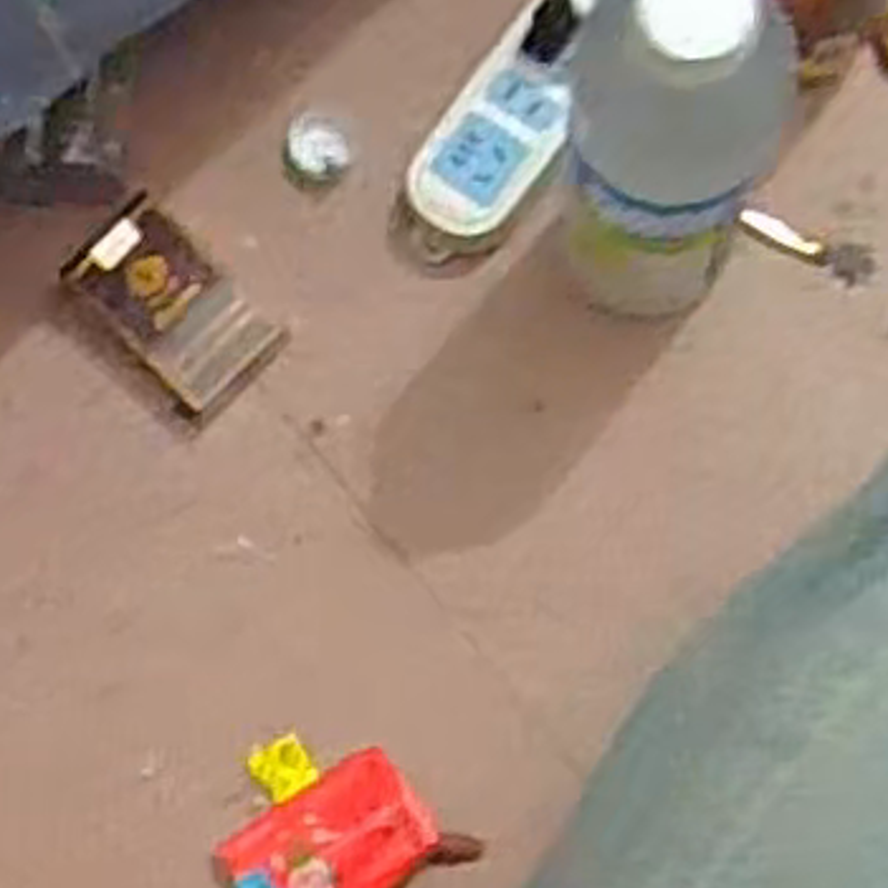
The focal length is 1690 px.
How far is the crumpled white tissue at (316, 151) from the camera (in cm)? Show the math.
Edges: (313, 114), (313, 189)
True size ≈ 3.6 cm
Apparent size = 189 − 114 = 75 px
Depth = focal length × true size / apparent size = 1690 × 3.6 / 75 = 81.1 cm
